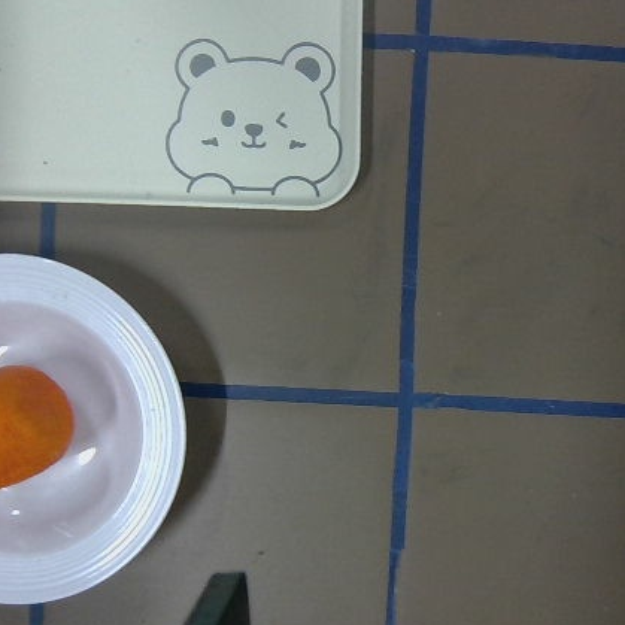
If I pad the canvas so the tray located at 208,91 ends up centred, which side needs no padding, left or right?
Right
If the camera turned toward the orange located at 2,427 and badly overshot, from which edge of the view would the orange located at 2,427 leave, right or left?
Right
